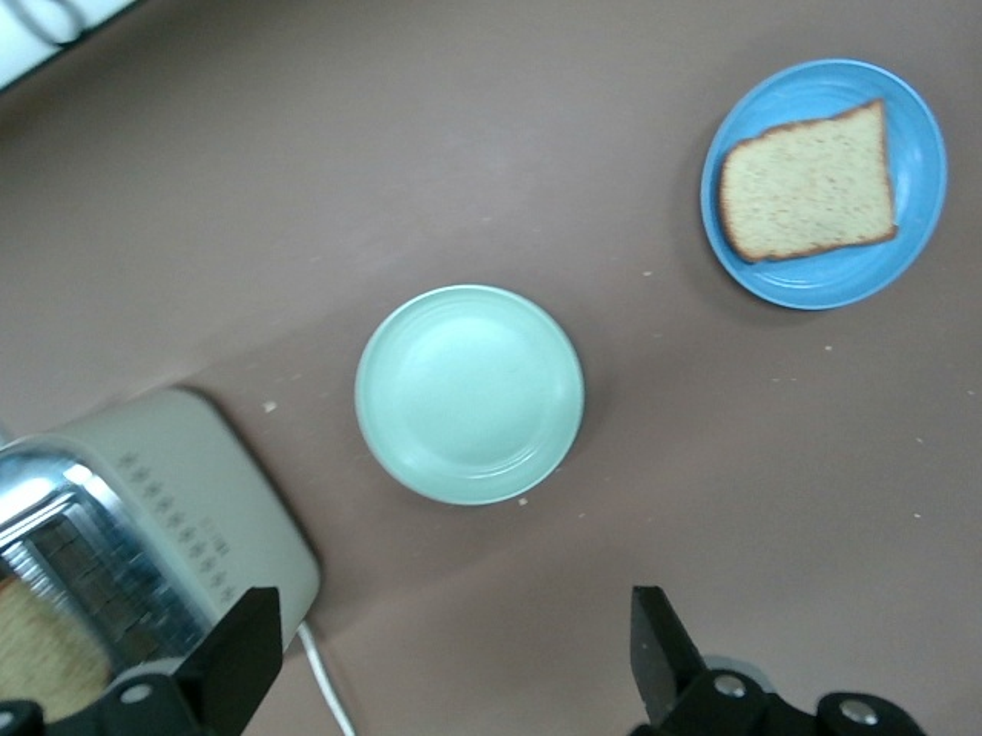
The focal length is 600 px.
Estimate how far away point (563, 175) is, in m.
0.510
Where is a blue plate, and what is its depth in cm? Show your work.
Pixel: (823, 88)
Edge pixels: (823, 60), (823, 308)
Size in pixels = 308 − 60 = 248 px
True size ≈ 19.9 cm
Depth = focal length × true size ÷ size in pixels = 600 × 19.9 ÷ 248 = 48.1 cm
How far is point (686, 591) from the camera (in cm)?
58.3
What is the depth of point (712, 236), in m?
0.495
